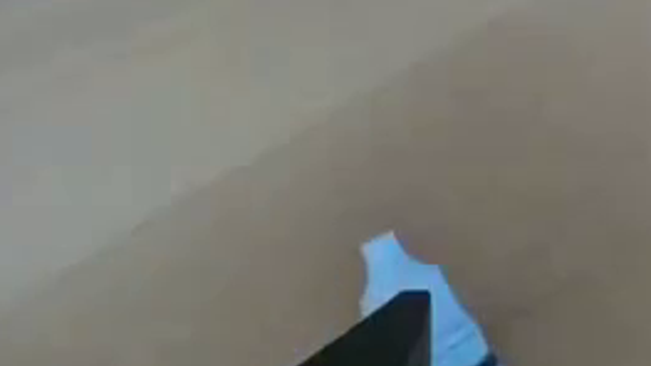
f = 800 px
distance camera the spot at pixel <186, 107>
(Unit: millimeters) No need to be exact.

about 145 millimetres

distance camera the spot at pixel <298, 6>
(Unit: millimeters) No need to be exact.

about 142 millimetres

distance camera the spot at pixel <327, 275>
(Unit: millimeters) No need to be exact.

about 142 millimetres

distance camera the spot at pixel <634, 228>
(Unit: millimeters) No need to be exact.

about 136 millimetres

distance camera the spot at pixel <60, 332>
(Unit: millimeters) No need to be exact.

about 147 millimetres

